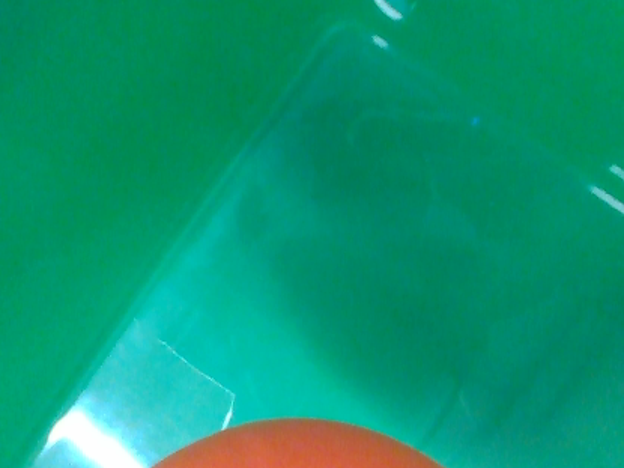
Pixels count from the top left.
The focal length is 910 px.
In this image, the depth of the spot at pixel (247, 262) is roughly 23.5 cm.
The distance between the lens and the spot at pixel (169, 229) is 22.6 cm.
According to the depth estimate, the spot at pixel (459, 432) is 23.7 cm from the camera.
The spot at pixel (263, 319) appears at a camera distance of 23.7 cm.
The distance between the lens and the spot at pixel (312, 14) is 21.1 cm.
